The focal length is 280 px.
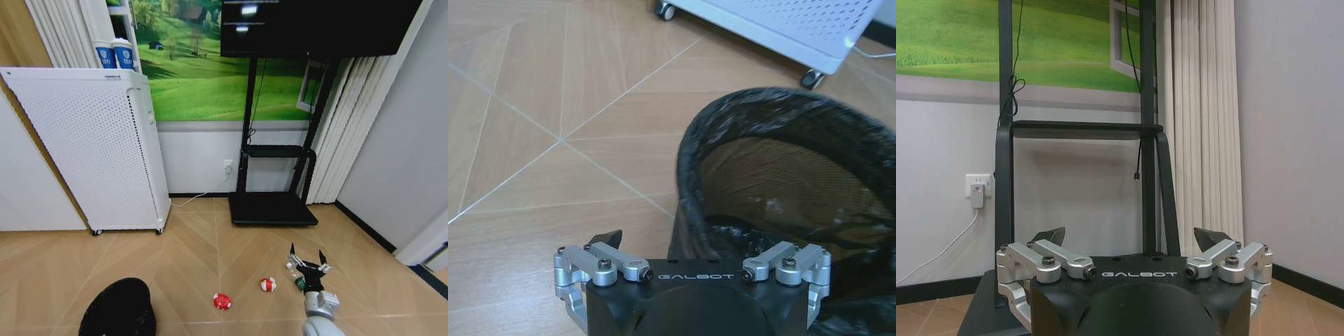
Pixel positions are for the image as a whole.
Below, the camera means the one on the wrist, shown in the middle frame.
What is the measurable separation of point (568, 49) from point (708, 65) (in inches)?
14.63

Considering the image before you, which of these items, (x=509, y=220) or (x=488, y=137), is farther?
(x=488, y=137)

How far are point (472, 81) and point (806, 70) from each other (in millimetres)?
863

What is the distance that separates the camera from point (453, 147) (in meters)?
0.493

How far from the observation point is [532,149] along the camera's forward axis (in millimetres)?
516

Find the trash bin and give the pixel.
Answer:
(784, 176)

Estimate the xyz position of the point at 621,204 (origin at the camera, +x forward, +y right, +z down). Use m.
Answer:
(0.476, -0.088, 0.055)

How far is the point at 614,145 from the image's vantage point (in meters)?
0.548

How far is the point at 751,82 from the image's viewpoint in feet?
2.425

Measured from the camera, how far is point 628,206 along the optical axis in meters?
0.474

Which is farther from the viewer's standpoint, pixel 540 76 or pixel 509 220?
pixel 540 76

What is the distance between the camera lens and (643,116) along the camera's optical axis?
1.992ft

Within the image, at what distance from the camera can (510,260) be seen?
15.62 inches

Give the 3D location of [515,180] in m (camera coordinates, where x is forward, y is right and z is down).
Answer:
(0.473, -0.271, 0.014)

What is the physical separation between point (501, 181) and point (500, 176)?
1.3 cm

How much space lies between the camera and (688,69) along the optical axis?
2.401 feet

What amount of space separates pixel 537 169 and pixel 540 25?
1.638ft

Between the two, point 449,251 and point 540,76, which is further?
point 540,76
